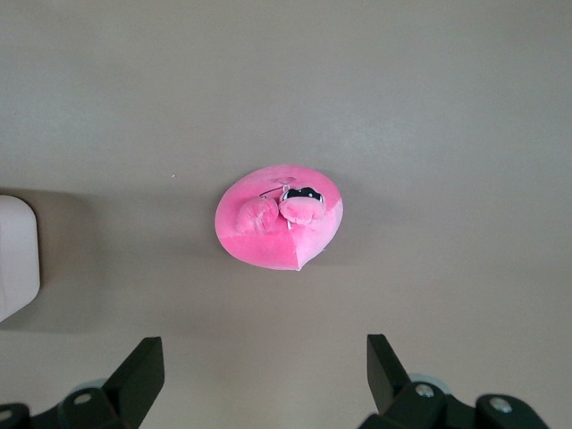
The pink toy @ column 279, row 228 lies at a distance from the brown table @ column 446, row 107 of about 33.0 centimetres.
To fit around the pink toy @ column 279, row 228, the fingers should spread 18.3 centimetres.
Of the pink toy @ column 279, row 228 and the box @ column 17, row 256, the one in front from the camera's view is the pink toy.
